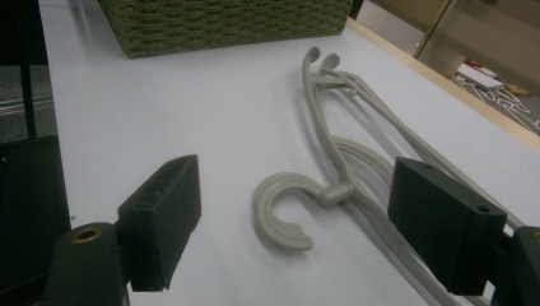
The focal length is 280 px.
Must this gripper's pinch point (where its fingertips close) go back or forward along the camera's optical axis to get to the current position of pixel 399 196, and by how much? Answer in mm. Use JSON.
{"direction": "back", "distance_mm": 21}

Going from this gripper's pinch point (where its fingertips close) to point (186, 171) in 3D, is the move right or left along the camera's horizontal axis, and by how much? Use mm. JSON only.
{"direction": "left", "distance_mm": 35}

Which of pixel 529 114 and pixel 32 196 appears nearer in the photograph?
pixel 32 196

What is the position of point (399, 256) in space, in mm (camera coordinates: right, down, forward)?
(101, 81, 214)

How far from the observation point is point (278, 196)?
0.781 feet

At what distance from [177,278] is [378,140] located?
0.817 ft

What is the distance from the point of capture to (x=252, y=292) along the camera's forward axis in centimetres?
18.4

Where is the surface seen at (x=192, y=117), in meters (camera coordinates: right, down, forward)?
(-0.081, -0.037, 0.291)

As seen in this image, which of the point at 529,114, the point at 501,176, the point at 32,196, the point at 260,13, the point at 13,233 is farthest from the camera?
the point at 529,114

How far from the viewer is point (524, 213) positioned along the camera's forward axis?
0.900ft

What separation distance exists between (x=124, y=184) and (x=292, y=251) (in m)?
0.145

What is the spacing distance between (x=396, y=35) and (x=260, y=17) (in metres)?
1.916

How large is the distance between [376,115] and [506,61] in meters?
1.401

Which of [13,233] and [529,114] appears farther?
[529,114]

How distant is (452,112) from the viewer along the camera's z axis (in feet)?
1.270

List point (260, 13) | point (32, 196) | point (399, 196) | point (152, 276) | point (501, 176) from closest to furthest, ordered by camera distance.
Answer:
point (152, 276), point (399, 196), point (32, 196), point (501, 176), point (260, 13)

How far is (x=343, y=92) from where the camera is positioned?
37.6cm

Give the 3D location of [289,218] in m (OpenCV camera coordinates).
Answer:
(0.016, 0.054, 0.227)

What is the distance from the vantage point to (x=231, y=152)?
0.877ft

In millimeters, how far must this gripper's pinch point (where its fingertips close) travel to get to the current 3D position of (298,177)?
140

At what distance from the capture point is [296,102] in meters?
0.340

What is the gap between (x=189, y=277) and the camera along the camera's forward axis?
18.4 centimetres

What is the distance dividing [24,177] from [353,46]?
486 millimetres

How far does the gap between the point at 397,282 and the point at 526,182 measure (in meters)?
0.227

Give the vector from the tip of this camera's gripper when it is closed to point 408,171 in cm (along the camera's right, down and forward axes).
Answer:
(3.4, -0.1, -2.6)

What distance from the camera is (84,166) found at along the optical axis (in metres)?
0.229

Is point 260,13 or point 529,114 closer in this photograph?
point 260,13
